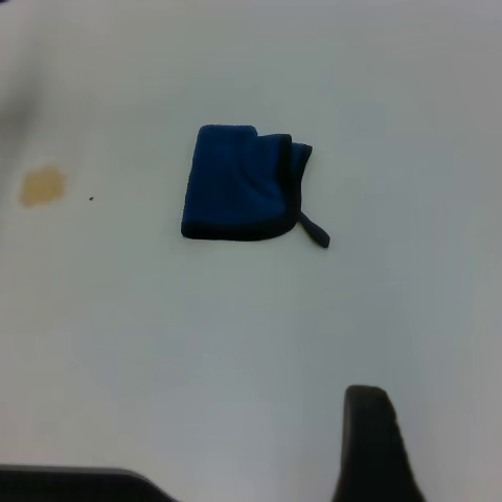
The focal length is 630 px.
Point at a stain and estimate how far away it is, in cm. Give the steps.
Location: (43, 187)
Edges: (19, 193), (67, 177)
Span in pixels = √((67 − 19)² + (193 − 177)²) = 51 px
Physical span ≈ 4.6 cm
Distance = focal length × physical span / span in pixels = 630 × 4.6 / 51 = 56.8 cm
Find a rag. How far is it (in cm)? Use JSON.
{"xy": [240, 183], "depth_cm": 57.7}
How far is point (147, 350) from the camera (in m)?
0.505
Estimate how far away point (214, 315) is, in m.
0.520
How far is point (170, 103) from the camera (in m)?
0.653
